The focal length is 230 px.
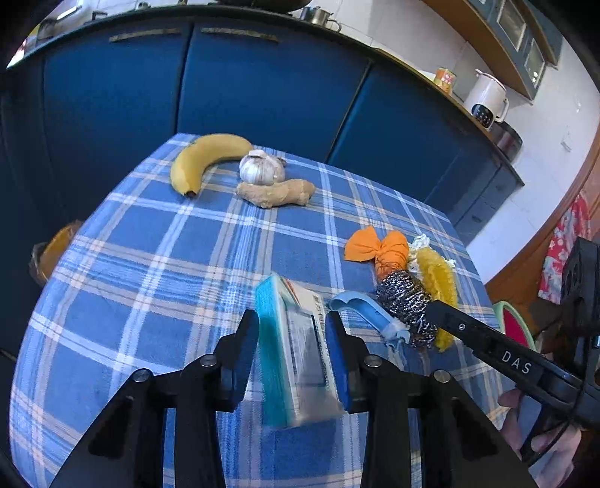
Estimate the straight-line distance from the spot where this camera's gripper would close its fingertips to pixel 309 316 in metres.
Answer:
0.017

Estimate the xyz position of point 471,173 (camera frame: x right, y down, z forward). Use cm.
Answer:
(73.0, -34.2, 70.2)

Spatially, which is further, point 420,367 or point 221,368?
point 420,367

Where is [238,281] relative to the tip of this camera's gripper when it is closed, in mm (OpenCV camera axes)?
(-43, -16, 46)

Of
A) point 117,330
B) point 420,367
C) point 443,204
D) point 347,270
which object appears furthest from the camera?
point 443,204

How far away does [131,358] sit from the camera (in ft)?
0.363

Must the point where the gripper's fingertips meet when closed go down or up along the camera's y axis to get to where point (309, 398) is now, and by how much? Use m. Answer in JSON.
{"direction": "down", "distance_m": 0.040}

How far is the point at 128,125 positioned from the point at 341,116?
48.4cm

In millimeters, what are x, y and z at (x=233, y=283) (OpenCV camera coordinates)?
(-47, 21, 173)

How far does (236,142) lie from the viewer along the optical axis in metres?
0.273

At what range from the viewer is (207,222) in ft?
0.676

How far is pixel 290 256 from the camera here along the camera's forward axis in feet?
0.684

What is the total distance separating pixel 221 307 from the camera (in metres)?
0.157

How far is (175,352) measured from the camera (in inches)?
4.95

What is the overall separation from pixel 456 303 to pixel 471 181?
3.015 ft

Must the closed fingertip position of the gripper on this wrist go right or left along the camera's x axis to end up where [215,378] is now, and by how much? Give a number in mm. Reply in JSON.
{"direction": "left", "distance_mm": 28}

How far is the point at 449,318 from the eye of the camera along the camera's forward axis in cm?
13.6

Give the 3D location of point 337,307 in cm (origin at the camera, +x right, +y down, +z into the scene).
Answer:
(3.5, 4.2, 18.6)

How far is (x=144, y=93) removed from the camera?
0.302 meters

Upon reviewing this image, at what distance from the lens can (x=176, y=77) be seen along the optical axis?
304 millimetres

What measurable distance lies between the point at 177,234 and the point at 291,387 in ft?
0.512

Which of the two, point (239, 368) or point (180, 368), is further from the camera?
point (180, 368)

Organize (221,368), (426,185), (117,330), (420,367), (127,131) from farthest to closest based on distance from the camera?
1. (426,185)
2. (127,131)
3. (420,367)
4. (117,330)
5. (221,368)

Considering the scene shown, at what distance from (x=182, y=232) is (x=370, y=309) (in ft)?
0.574

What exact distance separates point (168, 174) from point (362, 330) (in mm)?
267

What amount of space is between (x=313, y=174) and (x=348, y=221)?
0.099m

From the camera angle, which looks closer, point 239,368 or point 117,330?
point 239,368
